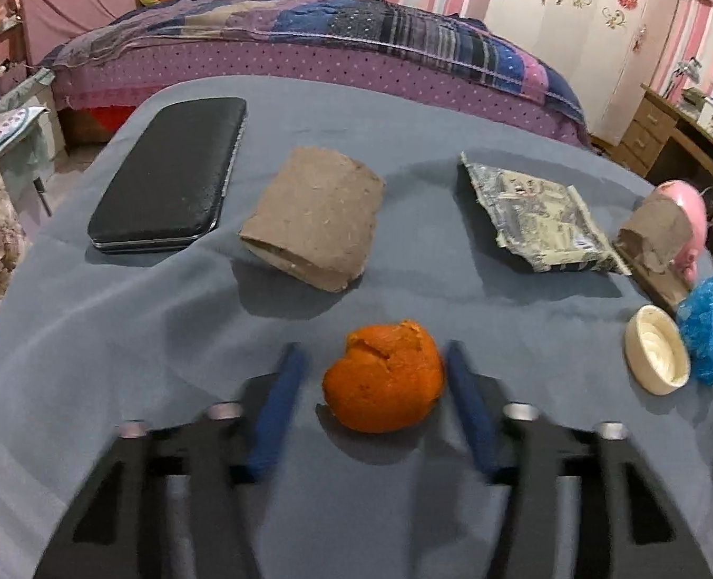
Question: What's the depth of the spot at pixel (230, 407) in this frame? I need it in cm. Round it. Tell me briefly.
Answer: About 8 centimeters.

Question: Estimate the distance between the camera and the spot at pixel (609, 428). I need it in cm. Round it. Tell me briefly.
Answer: About 6 centimeters from the camera.

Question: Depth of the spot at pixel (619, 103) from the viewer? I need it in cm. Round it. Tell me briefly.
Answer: Its depth is about 163 centimeters.

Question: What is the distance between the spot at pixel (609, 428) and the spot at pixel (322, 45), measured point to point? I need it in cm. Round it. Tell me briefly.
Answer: Best guess: 98 centimeters.

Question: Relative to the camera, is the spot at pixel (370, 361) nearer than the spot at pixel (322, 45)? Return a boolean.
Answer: True

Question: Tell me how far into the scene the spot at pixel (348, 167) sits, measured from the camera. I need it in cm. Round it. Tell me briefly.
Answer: It's about 14 centimeters away.

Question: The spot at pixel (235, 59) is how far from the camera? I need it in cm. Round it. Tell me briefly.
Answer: About 74 centimeters.

